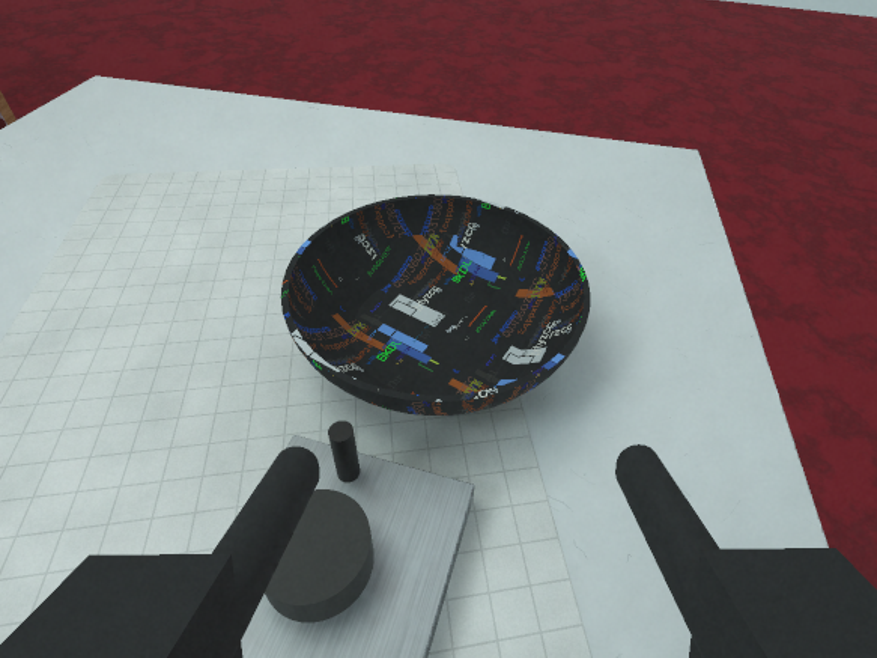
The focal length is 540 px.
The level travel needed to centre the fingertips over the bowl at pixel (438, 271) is 146 mm.
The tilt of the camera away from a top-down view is 44°.
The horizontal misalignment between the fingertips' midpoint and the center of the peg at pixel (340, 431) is 70 mm.
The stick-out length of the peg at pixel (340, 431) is 30 mm.
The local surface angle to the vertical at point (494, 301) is 90°.
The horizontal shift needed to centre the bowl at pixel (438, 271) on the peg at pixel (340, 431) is 98 mm.
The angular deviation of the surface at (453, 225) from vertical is 31°.
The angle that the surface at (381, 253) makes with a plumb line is 44°.
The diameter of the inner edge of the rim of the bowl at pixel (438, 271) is 145 mm.
